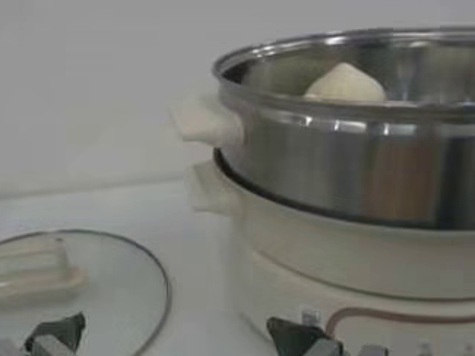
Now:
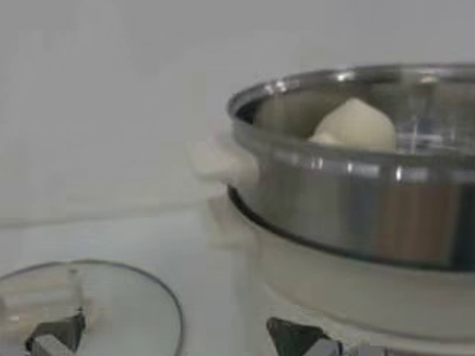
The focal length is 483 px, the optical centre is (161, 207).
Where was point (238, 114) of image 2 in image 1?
[225, 75]
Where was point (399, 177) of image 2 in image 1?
[387, 134]
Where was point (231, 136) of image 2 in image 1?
[217, 98]
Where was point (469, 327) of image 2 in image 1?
[453, 287]
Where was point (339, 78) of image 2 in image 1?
[329, 42]
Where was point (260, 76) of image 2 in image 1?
[250, 43]
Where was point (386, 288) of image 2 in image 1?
[371, 248]
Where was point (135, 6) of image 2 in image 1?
out of view
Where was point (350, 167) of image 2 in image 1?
[337, 125]
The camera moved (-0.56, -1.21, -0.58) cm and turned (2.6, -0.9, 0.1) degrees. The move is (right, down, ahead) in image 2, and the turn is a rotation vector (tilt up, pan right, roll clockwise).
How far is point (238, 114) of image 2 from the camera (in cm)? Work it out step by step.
Same point in image 1: (225, 75)
Lens distortion: small
Without the rotation = (225, 75) rotated by (-2.6, 0.9, -0.1) degrees = (232, 98)
Parallax in y = 98 - 114 = -16 px
Pixels from centre = 98 - 207 = -109 px
Depth = (focal length * move down - pixels from centre * move ahead) / parallax = (483 * (-1.21) - (-109) * (-0.58)) / (-16) = (-584.43 - 63.22) / (-16) = -647.65 / (-16) = 40.5 cm
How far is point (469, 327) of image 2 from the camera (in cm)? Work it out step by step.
Same point in image 1: (453, 287)
Lens distortion: too large to triangulate
Depth by eye ≈ 29.6 cm
